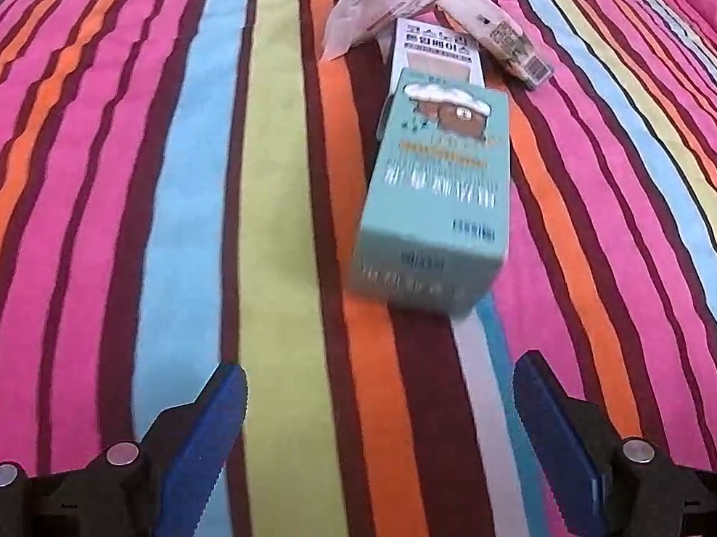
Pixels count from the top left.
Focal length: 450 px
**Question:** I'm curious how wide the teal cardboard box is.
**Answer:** I'd put it at 4.5 centimeters.

